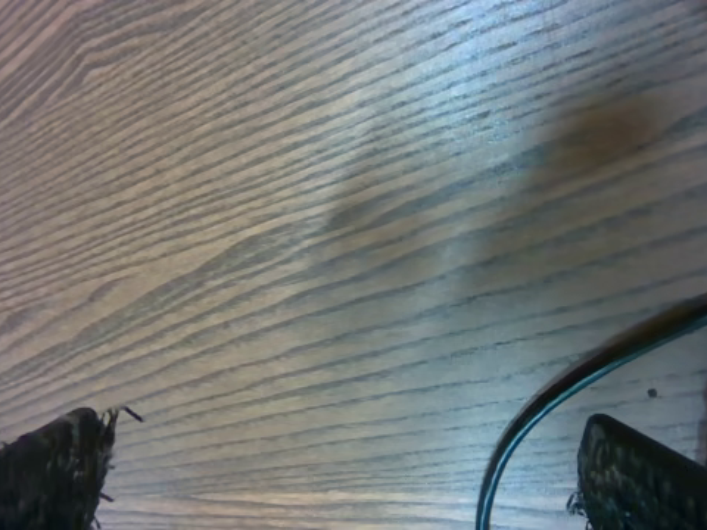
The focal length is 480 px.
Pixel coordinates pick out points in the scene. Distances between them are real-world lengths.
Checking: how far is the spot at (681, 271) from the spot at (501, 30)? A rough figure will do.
About 87 mm, straight-line.
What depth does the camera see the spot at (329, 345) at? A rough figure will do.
The spot at (329, 345) sits about 189 mm away.
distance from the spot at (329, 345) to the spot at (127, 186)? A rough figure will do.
~108 mm
